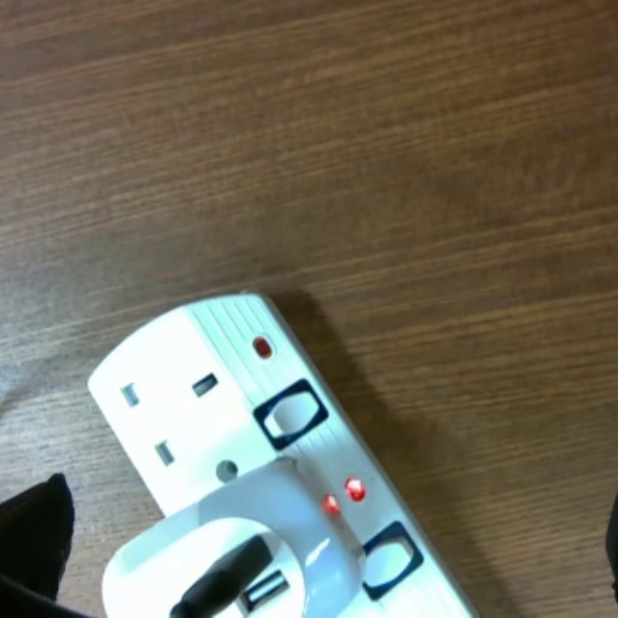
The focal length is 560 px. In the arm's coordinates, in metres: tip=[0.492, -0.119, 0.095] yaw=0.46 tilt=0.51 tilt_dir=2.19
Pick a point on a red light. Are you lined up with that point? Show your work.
Red light: pixel (356, 490)
Where the gripper would land: (365, 436)
Error right in the image: about -0.003 m
Error up in the image: about -0.017 m
Image right, in the arm's axes = (cos(yaw), sin(yaw)) = (cos(0.46), sin(0.46)) = (0.896, 0.444)
Image up, in the arm's axes = (-sin(yaw), cos(yaw)) = (-0.444, 0.896)
Move = error right * image right + error up * image up = -0.003 * (0.896, 0.444) + (-0.017) * (-0.444, 0.896) = (0.005, -0.017) m
New position = tip + move = (0.492, -0.119) + (0.005, -0.017) = (0.497, -0.136) m
Distance to move = sqrt(0.005^2 + (-0.017)^2) = 0.018 m
Lined up (within 0.02 m)? 0.018 < 0.02, so yes
